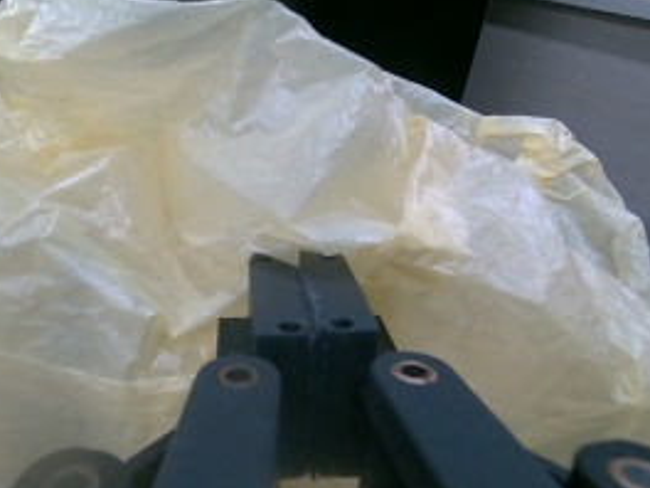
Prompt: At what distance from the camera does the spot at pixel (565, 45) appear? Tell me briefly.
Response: The range from the camera to the spot at pixel (565, 45) is 154.3 centimetres.

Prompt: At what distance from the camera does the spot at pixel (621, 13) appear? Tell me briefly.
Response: The range from the camera to the spot at pixel (621, 13) is 140.1 centimetres.

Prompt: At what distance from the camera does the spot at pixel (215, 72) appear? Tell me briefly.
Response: The range from the camera to the spot at pixel (215, 72) is 13.7 centimetres.

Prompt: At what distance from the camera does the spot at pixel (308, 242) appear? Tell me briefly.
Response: The range from the camera to the spot at pixel (308, 242) is 11.5 centimetres.

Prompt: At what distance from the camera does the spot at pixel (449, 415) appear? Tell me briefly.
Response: The range from the camera to the spot at pixel (449, 415) is 6.4 centimetres.

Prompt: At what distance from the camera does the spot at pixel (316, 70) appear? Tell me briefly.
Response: The range from the camera to the spot at pixel (316, 70) is 14.0 centimetres.

